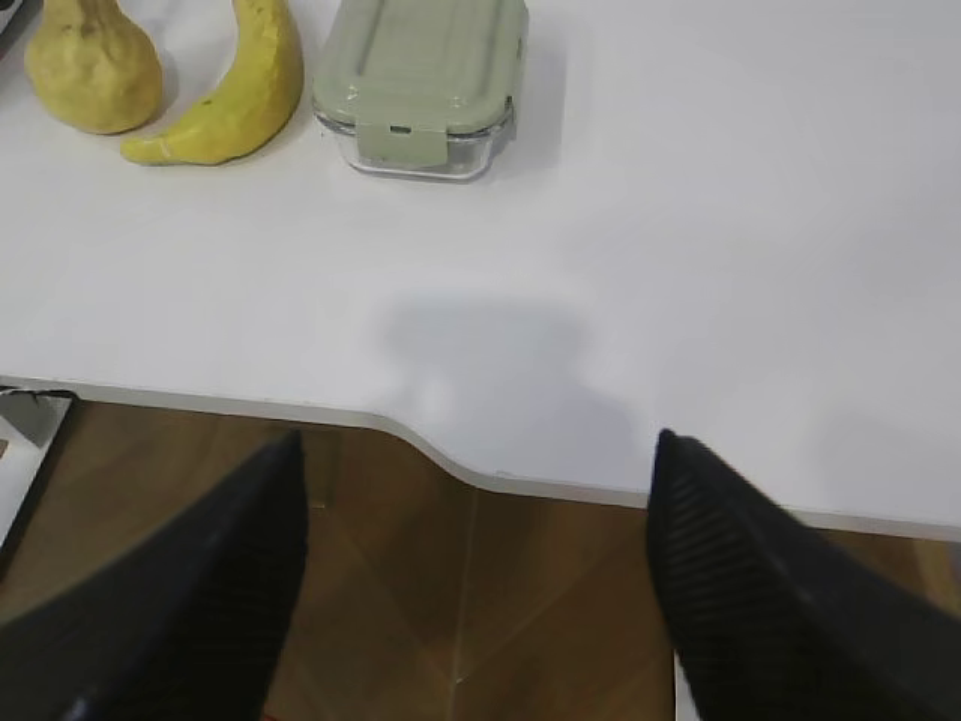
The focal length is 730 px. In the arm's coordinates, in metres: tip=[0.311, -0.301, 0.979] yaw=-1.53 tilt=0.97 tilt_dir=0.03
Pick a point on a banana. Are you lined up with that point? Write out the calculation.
Banana: pixel (228, 123)
Spot straight below the gripper: (459, 656)
Offset right in the image ≈ -0.124 m
Offset up in the image ≈ 0.265 m
Image right, in the arm's axes = (cos(yaw), sin(yaw)) = (cos(-1.53), sin(-1.53)) = (0.041, -0.999)
Image up, in the arm's axes = (-sin(yaw), cos(yaw)) = (0.999, 0.041)
Move = offset right · image right + offset up · image up = -0.124 · (0.041, -0.999) + 0.265 · (0.999, 0.041) = (0.260, 0.135) m
New position = tip + move = (0.311, -0.301) + (0.260, 0.135) = (0.571, -0.166) m
Length of the move = √(0.260² + 0.135²) = 0.293 m
Lined up (within 0.02 m)? 0.293 ≥ 0.02, so no
